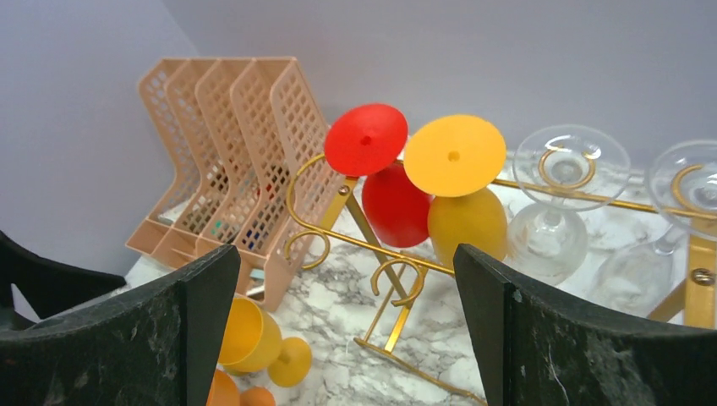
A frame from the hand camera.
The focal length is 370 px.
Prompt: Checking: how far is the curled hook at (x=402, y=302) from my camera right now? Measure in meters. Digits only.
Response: 0.49

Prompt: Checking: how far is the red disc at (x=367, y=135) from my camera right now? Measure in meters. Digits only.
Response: 0.32

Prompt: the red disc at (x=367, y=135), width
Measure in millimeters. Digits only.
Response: 74

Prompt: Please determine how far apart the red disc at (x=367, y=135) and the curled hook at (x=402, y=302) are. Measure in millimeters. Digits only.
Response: 264

